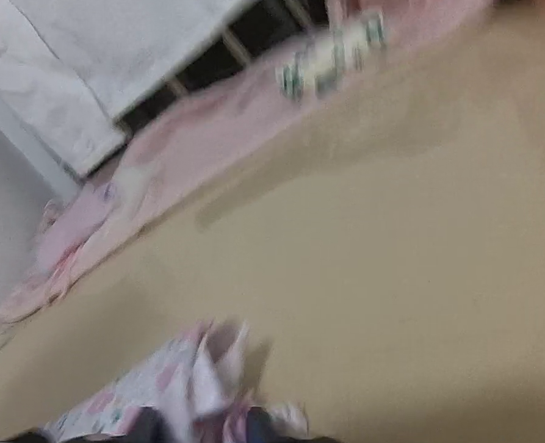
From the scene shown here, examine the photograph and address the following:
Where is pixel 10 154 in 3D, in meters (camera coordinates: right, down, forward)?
(-0.547, -0.167, 0.861)

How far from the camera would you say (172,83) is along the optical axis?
763 millimetres

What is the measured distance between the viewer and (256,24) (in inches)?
28.38

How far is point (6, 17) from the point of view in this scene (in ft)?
2.264

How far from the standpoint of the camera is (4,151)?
2.769 ft

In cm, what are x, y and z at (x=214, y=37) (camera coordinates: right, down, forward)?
(-8.7, -31.5, 73.0)

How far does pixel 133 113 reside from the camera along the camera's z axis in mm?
779

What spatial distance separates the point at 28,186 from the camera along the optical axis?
888 millimetres

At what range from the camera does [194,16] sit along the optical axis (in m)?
0.719

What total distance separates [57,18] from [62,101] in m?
0.160

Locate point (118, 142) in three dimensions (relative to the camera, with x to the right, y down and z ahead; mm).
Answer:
(-265, -146, 767)

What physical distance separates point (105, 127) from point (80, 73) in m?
0.113

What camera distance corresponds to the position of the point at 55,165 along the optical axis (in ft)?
3.160

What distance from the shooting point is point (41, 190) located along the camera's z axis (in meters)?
0.928
